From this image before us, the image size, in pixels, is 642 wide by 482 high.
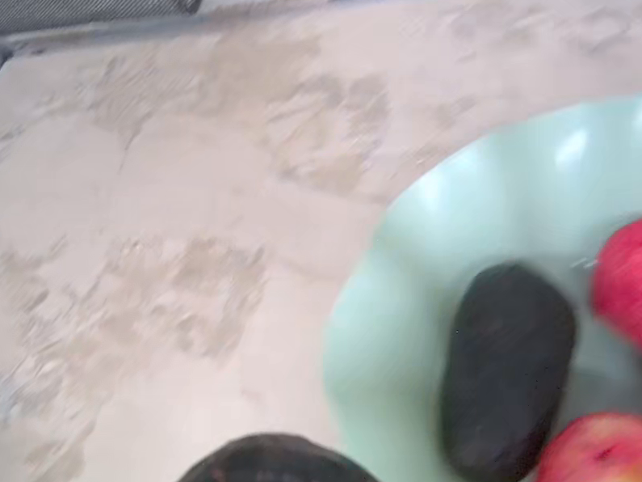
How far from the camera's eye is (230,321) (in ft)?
1.098

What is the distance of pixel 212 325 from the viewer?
0.337 metres

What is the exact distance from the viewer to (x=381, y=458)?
21.1 centimetres

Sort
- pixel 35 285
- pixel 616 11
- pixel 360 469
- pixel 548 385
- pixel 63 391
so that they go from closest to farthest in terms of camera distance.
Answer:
pixel 360 469 < pixel 548 385 < pixel 63 391 < pixel 616 11 < pixel 35 285

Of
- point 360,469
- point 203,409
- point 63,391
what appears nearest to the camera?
point 360,469

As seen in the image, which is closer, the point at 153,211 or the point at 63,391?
the point at 63,391

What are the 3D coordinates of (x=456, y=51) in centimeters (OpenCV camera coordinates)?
(9.2, -11.9, 40.3)

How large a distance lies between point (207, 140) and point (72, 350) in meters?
0.182

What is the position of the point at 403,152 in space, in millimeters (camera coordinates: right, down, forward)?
(52, -51, 368)

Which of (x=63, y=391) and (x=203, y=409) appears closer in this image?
(x=203, y=409)

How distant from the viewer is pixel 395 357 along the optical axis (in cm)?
24.5

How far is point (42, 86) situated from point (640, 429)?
0.592 metres

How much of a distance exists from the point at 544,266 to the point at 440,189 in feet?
0.203

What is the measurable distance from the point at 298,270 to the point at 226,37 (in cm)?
26.1

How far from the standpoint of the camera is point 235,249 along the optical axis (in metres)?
0.366

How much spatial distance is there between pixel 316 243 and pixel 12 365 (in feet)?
0.767

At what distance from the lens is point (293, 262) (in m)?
0.345

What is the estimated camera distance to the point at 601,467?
18.5cm

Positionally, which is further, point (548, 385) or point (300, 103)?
point (300, 103)

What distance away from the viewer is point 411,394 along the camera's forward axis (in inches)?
9.49

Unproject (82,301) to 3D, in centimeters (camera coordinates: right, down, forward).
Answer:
(-17.4, 4.2, 38.5)

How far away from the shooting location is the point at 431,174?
26.6 cm

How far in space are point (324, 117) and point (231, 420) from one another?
216mm
